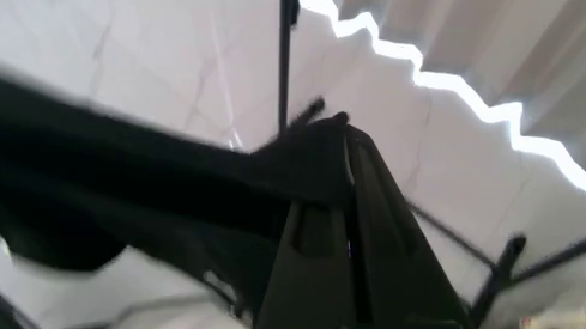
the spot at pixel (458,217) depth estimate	44 in
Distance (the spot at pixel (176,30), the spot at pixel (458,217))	46 in
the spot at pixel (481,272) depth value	41 in
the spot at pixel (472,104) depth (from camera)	50 in
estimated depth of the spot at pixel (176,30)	56 in
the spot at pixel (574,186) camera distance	45 in
